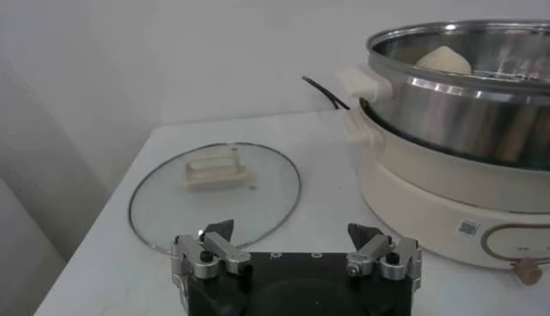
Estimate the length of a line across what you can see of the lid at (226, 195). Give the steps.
Actual span ~ 27.1 cm
Edge pixels: (128, 205), (300, 188)
Apparent span = sqrt((300 - 128)**2 + (205 - 188)**2) = 173 px
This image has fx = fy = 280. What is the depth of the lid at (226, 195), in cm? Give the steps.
Depth = focal length * actual span / apparent span = 280 * 27.1 / 173 = 43.9 cm
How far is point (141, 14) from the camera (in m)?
0.544
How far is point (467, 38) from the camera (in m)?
0.412
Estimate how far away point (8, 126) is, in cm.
64.6
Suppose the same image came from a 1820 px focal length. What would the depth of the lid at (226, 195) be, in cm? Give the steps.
Depth = focal length * actual span / apparent span = 1820 * 27.1 / 173 = 285.1 cm
